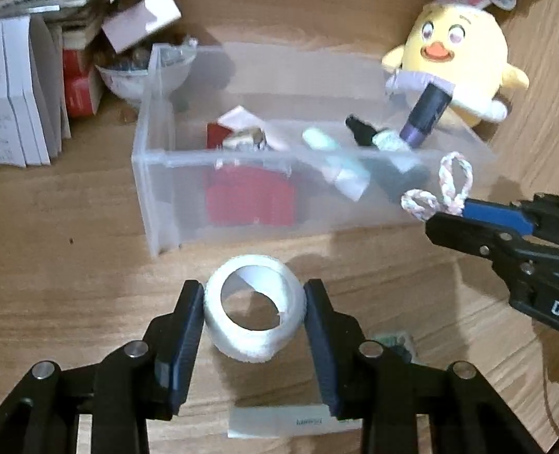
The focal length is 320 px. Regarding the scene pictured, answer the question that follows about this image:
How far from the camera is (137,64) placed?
245 mm

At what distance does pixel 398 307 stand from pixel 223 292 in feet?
0.43

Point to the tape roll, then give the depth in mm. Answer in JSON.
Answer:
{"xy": [253, 315], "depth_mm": 178}

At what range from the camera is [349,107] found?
0.33 meters

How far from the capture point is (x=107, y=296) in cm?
16.4

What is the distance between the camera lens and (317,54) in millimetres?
270

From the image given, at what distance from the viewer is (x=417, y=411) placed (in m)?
0.07

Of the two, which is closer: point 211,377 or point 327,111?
point 211,377

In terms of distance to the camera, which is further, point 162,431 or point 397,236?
point 397,236

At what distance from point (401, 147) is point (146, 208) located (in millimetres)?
200

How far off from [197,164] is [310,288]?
0.254 feet

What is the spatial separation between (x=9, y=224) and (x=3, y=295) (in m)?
0.06

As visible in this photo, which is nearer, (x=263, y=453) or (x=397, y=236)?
(x=263, y=453)

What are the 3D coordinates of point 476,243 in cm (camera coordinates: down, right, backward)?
(1.0, 10.0, -14.0)

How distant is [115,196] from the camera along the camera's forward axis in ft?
0.70

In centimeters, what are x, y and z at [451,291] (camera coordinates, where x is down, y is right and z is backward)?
(4.9, 13.0, -21.2)

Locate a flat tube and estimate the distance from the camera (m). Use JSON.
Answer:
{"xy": [285, 423], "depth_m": 0.126}

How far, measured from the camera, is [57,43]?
188 millimetres

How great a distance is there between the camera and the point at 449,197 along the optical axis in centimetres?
16.9

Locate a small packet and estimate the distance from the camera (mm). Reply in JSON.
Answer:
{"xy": [398, 340], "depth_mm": 172}
